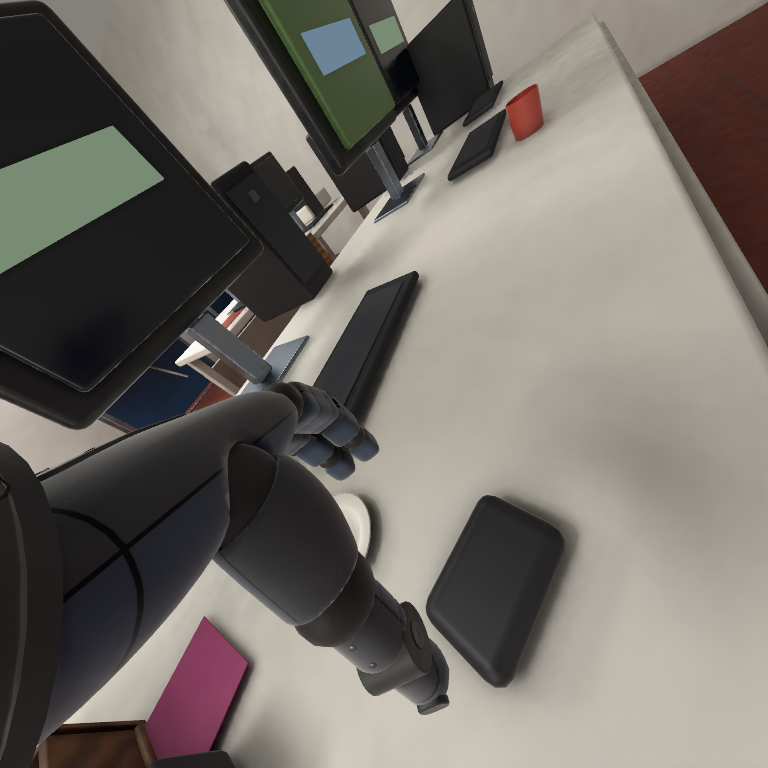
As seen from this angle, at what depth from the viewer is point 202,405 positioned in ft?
12.344

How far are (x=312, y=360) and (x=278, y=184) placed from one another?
2.572m

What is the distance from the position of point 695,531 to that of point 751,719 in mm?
84

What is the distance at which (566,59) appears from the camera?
3.744 feet

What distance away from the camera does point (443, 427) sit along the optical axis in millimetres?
351

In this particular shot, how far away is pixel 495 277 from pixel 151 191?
2.286 ft

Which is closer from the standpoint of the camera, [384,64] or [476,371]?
[476,371]

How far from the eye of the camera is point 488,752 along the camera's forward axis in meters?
0.176

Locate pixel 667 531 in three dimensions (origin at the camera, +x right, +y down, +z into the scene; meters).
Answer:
(0.187, 0.097, 0.191)

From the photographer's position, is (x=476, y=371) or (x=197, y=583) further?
(x=197, y=583)

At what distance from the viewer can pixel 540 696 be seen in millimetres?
178

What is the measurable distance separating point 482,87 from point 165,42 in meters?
4.175

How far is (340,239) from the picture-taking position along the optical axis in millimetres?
4605

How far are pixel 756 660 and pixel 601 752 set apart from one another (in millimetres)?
92

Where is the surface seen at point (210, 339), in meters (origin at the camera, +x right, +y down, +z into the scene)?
(-0.404, -0.104, 0.676)

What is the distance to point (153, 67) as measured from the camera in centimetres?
354.8

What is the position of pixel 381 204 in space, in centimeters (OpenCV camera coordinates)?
(-1.2, -89.0, 143.7)

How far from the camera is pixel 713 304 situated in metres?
0.263

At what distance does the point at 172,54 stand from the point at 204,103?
0.451 meters

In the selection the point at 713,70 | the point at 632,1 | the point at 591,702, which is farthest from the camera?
the point at 632,1

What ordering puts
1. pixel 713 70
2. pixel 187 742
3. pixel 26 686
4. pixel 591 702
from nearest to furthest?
pixel 26 686 → pixel 591 702 → pixel 187 742 → pixel 713 70

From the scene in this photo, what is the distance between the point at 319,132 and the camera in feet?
2.971

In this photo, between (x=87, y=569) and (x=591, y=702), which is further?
(x=591, y=702)
